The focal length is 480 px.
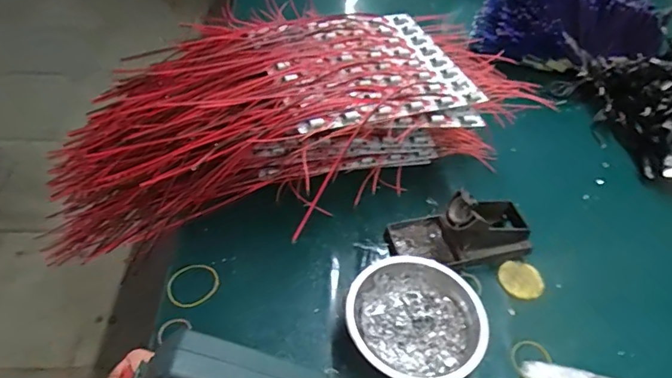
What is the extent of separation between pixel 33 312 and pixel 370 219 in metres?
1.187

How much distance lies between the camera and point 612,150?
0.700m

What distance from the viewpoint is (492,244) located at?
530mm

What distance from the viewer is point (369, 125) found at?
516 millimetres

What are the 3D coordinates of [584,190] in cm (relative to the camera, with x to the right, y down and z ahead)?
(32.6, 0.1, 63.9)

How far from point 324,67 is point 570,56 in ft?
1.586

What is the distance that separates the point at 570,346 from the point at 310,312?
260mm

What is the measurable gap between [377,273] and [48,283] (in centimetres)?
116.6

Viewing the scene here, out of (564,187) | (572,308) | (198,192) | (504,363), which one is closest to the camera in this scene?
(504,363)

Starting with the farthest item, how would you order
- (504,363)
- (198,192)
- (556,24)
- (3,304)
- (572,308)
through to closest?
1. (3,304)
2. (556,24)
3. (198,192)
4. (572,308)
5. (504,363)

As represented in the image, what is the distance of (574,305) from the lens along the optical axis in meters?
0.516

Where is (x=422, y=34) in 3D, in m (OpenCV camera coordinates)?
(0.119, -0.213, 0.658)

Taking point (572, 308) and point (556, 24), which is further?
point (556, 24)

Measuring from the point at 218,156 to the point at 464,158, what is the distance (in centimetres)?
32.4

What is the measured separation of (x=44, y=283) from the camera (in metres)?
1.296

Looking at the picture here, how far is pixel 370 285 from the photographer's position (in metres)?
0.487

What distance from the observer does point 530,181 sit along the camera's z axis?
64.0cm

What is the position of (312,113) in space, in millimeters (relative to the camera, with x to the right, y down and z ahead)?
(-25, -79, 498)

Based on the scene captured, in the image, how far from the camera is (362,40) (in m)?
0.605

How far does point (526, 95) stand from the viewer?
615 millimetres

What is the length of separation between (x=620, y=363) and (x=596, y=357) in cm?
2.2

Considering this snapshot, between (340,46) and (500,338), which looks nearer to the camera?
(500,338)

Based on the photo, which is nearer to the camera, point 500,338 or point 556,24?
point 500,338
